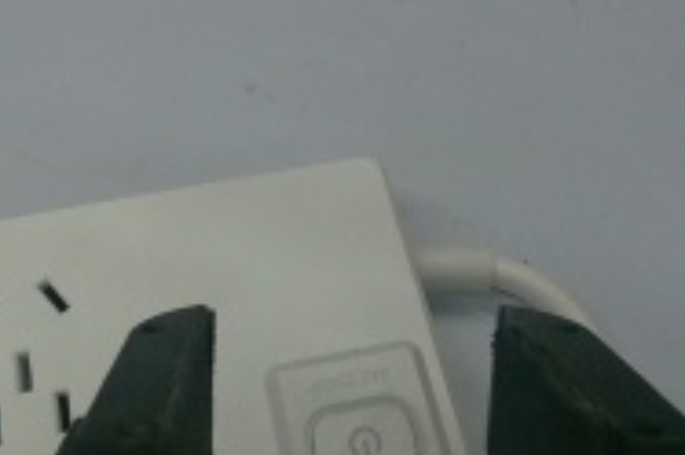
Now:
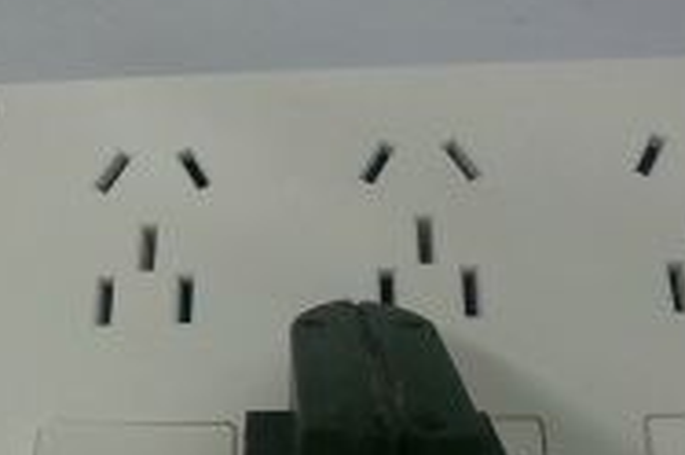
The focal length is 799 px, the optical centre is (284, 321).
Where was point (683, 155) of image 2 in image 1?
[8, 306]
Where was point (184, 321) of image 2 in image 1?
out of view
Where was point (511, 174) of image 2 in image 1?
out of view
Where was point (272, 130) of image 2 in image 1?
out of view
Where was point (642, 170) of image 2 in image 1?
out of view
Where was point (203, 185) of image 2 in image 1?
out of view
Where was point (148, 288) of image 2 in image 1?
out of view
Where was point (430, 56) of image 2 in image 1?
out of view
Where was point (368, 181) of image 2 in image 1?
out of view
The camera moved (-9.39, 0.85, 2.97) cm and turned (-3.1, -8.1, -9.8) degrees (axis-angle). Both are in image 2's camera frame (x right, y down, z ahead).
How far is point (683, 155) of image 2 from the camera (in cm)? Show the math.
In image 1: (8, 306)
Lens distortion: small
Corrected for the turn = (8, 306) rotated by (3.1, 8.1, 9.8) degrees = (138, 228)
Parallax in x = 138 - 683 = -545 px
Pixels from centre = 138 - 284 = -146 px
Depth = (focal length * move right - pixels from centre * move ahead) / parallax = (799 * (-9.39) - (-146) * 2.97) / (-545) = (-7502.61 - (-433.62)) / (-545) = -7068.99 / (-545) = 13.0 cm
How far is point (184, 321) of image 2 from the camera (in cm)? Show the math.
In image 1: out of view, so can't triangulate
Depth ~ 12.5 cm
